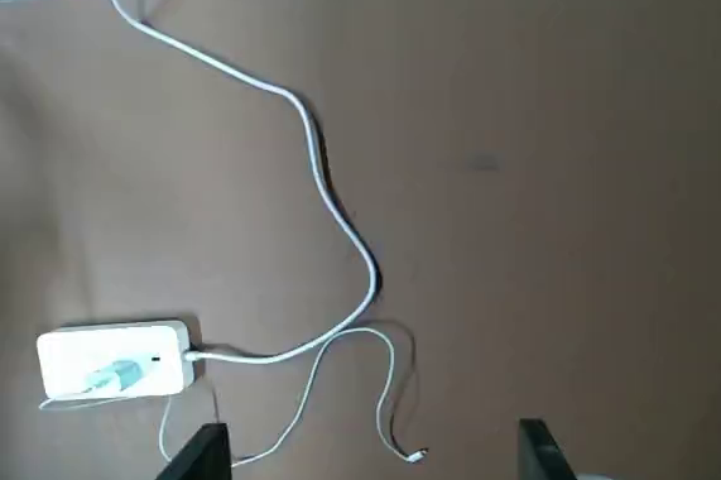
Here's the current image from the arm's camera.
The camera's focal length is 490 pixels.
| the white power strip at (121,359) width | 86 mm. |
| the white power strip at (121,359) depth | 598 mm. |
